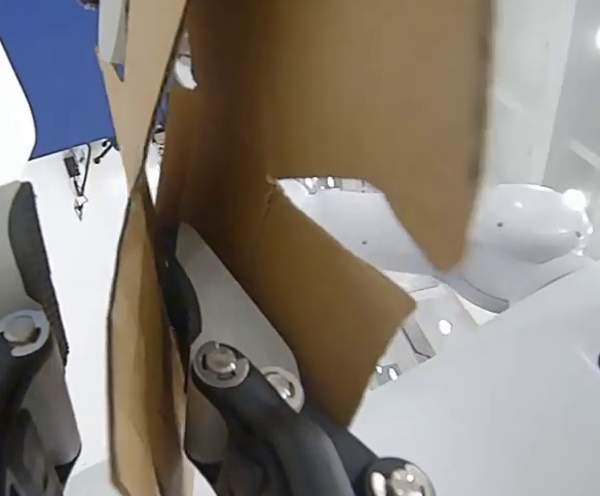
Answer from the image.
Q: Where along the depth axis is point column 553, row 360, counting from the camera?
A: 422 millimeters
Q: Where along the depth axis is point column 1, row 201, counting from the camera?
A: 98 millimeters
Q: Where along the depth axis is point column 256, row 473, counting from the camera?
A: 79 millimeters
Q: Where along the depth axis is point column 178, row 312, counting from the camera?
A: 103 millimeters
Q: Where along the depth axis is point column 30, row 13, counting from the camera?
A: 953 millimeters
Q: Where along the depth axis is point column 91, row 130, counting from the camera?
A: 1165 millimeters
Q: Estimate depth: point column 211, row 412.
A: 83 millimeters
